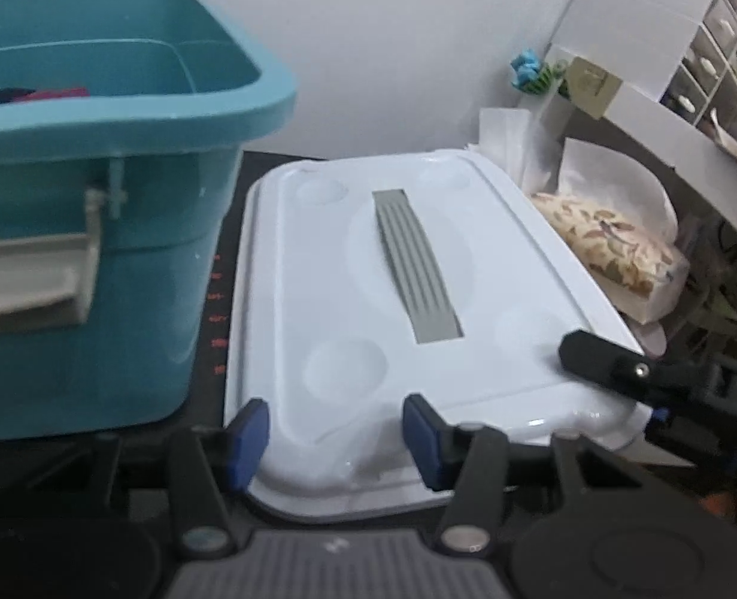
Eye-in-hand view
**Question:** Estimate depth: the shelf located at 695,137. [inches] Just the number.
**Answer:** 9.6

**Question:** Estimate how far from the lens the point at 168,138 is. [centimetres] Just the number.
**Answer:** 7.6

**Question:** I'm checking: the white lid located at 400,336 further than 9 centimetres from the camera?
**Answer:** Yep

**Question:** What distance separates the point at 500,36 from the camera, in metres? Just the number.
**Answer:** 0.376

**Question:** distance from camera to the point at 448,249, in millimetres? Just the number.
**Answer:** 234

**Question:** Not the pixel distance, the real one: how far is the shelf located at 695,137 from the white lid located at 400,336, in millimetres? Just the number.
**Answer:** 272

